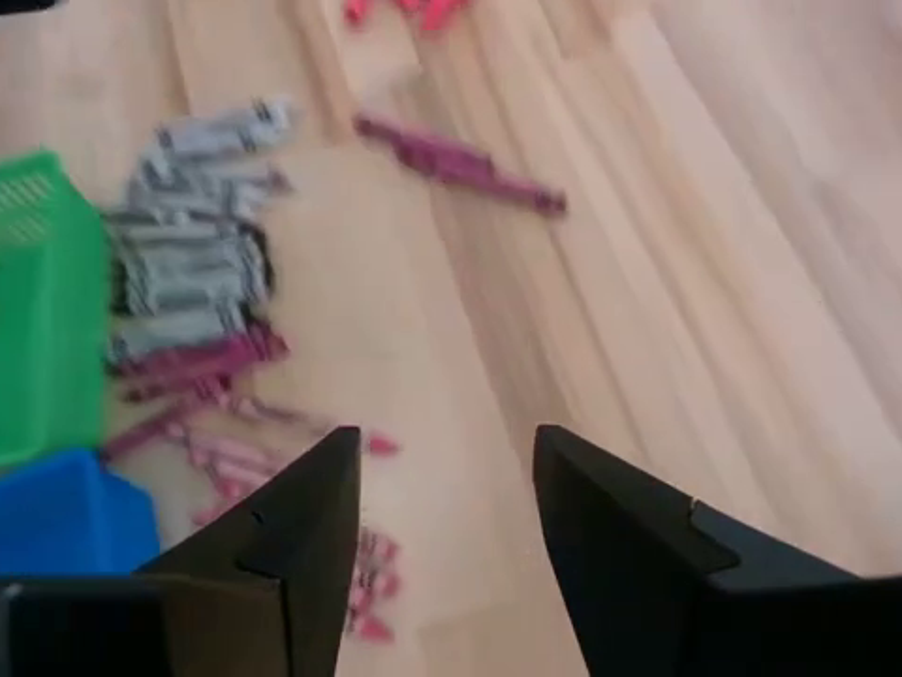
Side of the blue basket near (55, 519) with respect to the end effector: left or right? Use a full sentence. The blue basket near (55, 519) is positioned to the gripper's left.
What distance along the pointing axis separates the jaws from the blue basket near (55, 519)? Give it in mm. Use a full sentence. Counting only the direction the gripper points, the blue basket near (55, 519) is ahead of the jaw tips by 143 millimetres.
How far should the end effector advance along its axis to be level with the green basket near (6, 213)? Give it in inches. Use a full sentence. The remaining forward travel before the fingers are even with the green basket near (6, 213) is 9.3 inches.
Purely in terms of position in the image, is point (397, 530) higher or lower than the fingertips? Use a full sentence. Point (397, 530) is lower in the image.
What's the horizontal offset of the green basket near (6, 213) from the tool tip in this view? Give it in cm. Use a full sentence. The side-to-side move that centers the gripper on the green basket near (6, 213) is 22.1 centimetres to the left.
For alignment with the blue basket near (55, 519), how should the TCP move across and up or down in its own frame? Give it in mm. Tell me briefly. Shift 171 millimetres to the left and 124 millimetres down.
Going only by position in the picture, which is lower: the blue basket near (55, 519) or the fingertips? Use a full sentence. In the picture, the blue basket near (55, 519) appears lower than the fingertips.
